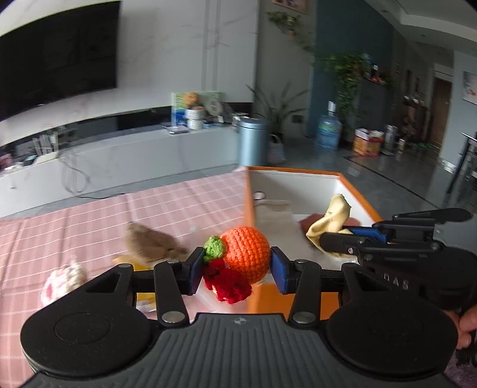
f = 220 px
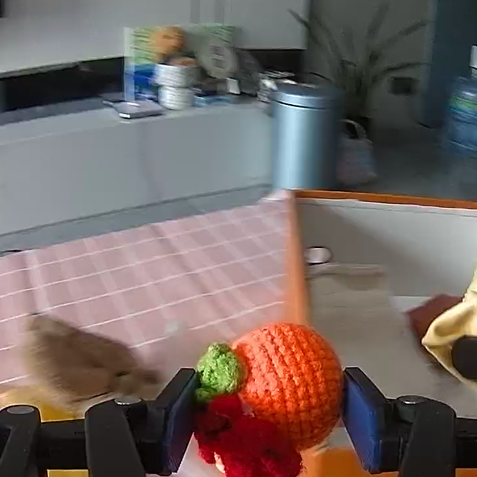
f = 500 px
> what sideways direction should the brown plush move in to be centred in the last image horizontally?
right
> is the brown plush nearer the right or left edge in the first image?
left
